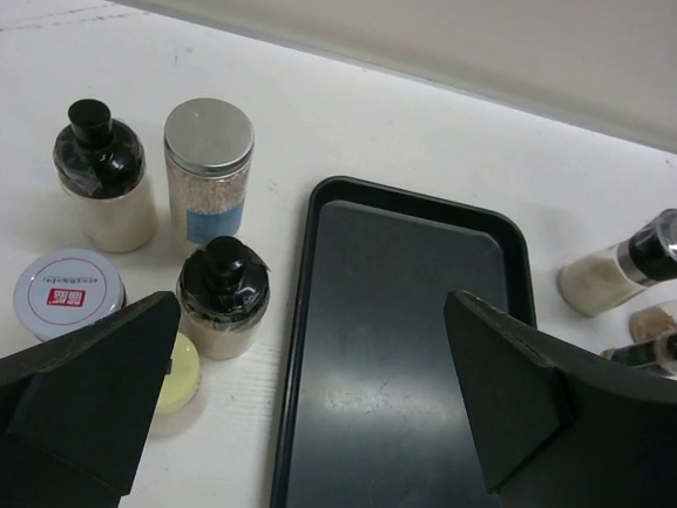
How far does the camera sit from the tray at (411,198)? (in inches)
approx. 19.0 in
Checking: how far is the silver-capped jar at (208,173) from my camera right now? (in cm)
approx. 29.1 cm
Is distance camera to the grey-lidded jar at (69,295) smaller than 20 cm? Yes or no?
no
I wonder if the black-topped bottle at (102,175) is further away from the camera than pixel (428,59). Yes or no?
no
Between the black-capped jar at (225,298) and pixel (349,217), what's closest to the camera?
the black-capped jar at (225,298)
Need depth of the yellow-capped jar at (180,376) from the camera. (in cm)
approx. 26.8 cm
